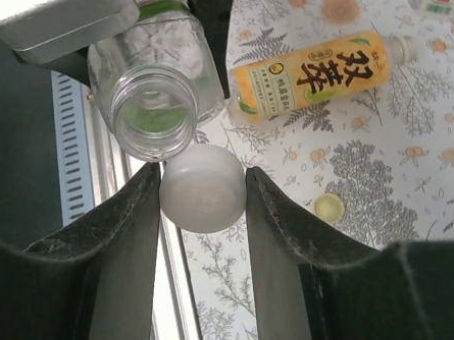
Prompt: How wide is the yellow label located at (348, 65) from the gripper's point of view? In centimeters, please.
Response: 6 cm

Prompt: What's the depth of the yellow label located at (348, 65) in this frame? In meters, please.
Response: 0.41 m

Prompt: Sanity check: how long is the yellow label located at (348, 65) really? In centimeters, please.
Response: 15 cm

